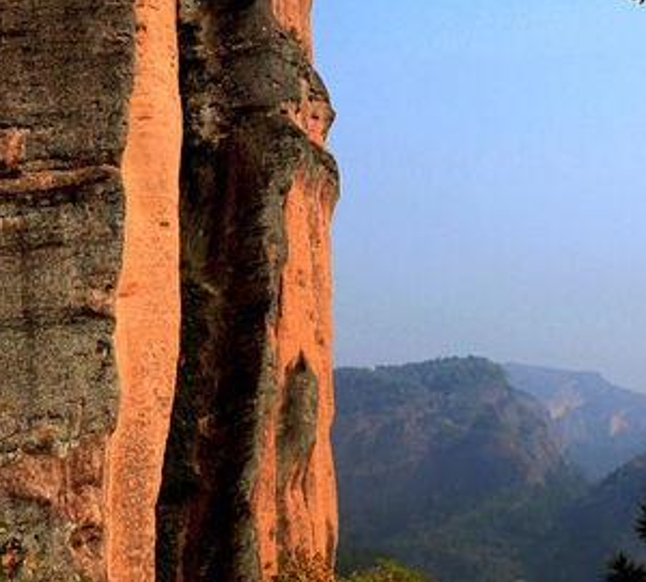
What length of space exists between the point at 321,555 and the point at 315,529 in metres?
0.58

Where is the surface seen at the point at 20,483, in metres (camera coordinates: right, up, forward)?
(-3.66, -2.32, 14.09)

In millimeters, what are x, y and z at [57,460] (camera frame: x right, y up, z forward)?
(-3260, -2063, 14298)

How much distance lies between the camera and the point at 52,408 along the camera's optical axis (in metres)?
14.5

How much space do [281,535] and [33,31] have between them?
991 centimetres

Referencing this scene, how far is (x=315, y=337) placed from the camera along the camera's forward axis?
74.4ft

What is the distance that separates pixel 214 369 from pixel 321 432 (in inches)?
112

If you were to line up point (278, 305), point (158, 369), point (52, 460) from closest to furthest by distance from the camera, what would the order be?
point (52, 460)
point (158, 369)
point (278, 305)

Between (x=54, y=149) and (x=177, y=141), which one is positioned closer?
(x=54, y=149)

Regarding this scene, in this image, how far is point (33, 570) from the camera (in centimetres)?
1401

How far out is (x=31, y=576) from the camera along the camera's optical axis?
1398 centimetres

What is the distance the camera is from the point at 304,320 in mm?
22112

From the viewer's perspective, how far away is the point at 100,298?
14966 millimetres

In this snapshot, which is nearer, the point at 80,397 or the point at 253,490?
the point at 80,397

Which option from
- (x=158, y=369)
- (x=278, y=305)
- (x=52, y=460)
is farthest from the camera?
(x=278, y=305)

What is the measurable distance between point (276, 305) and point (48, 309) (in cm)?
674

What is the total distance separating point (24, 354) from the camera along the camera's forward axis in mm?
14508

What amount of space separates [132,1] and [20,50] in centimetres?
174

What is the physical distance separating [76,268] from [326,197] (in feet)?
29.7

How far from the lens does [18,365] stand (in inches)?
569

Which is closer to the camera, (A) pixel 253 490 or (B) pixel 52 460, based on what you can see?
(B) pixel 52 460

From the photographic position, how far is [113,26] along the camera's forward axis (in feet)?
52.4

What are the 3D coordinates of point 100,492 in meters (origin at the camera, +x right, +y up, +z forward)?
(-2.79, -2.50, 14.64)
